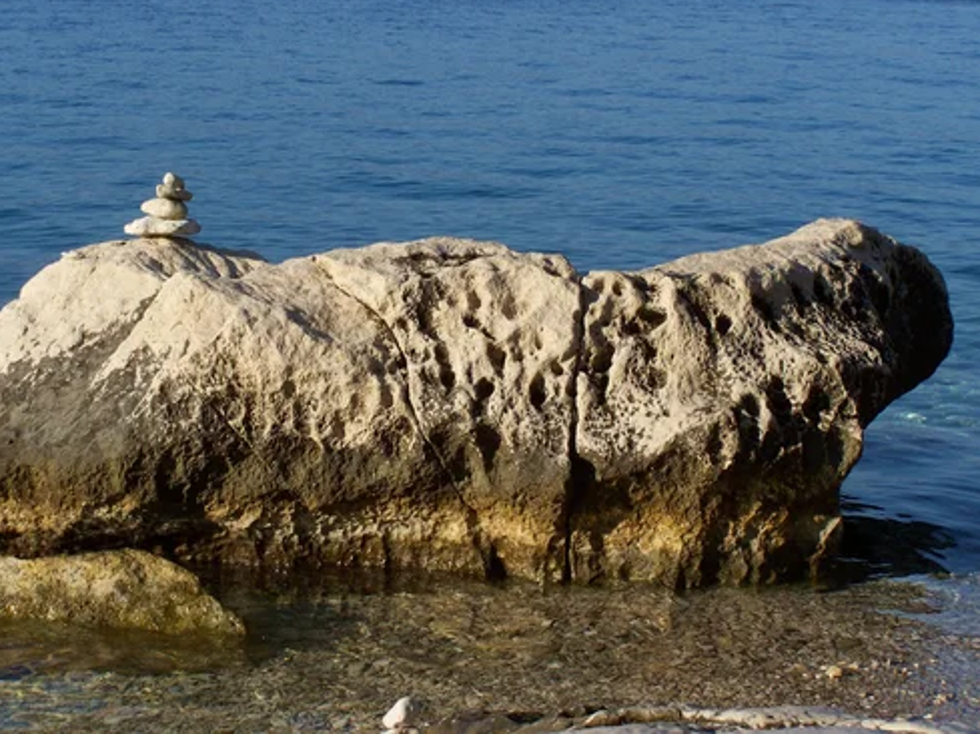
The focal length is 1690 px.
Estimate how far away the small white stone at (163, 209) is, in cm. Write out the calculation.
Edge pixels: (140, 205), (187, 212)
Real size ≈ 28.2 cm
Apparent size = √((187 - 140)² + (212 - 205)²) = 48 px
Distance = focal length · real size / apparent size = 1690 · 28.2 / 48 = 992.9 cm
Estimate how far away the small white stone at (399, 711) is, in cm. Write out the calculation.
Edge pixels: (413, 698), (384, 730)
Real size ≈ 19.4 cm
Apparent size = √((413 - 384)² + (730 - 698)²) = 43 px
Distance = focal length · real size / apparent size = 1690 · 19.4 / 43 = 762.5 cm
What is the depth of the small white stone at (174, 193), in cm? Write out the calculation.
Edge pixels: (156, 190), (191, 193)
Real size ≈ 21.3 cm
Apparent size = √((191 - 156)² + (193 - 190)²) = 35 px
Distance = focal length · real size / apparent size = 1690 · 21.3 / 35 = 1028.5 cm
